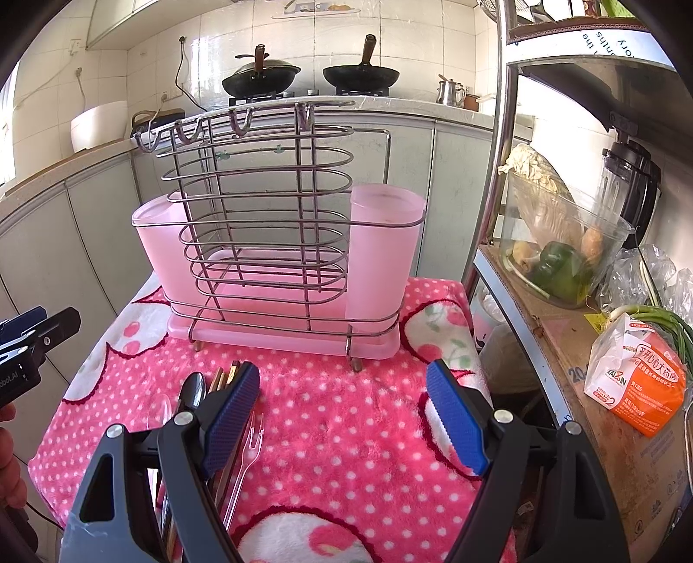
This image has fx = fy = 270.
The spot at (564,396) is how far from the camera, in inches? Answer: 7.9 inches
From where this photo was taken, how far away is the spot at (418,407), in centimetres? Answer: 23.0 centimetres
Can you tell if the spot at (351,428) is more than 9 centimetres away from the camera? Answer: yep
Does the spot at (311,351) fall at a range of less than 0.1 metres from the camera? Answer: nope
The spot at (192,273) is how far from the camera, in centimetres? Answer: 23.7 centimetres
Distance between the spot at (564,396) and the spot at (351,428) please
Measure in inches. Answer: 9.2 inches
